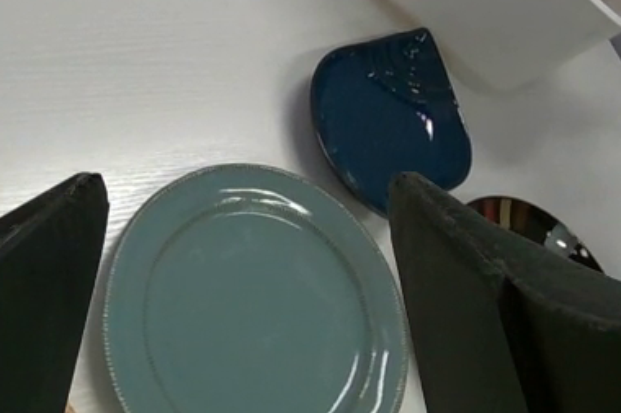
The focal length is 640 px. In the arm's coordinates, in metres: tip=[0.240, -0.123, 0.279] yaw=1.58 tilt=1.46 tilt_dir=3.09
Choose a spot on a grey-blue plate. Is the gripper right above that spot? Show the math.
Grey-blue plate: at (255, 322)
Going straight down, the gripper lands at: (51, 374)
Gap right in the picture ≈ 0.125 m
Gap up in the picture ≈ 0.042 m
Picture right, in the arm's axes = (cos(yaw), sin(yaw)) = (cos(1.58), sin(1.58)) = (-0.009, 1.000)
Picture up, in the arm's axes = (-sin(yaw), cos(yaw)) = (-1.000, -0.009)
Move = gap right × picture right + gap up × picture up = 0.125 × (-0.009, 1.000) + 0.042 × (-1.000, -0.009) = (-0.043, 0.125) m
Goal = tip + move = (0.240, -0.123) + (-0.043, 0.125) = (0.197, 0.002) m
Length of the move = √((-0.043)² + 0.125²) = 0.132 m
Lined up (within 0.02 m)? 0.132 ≥ 0.02, so no
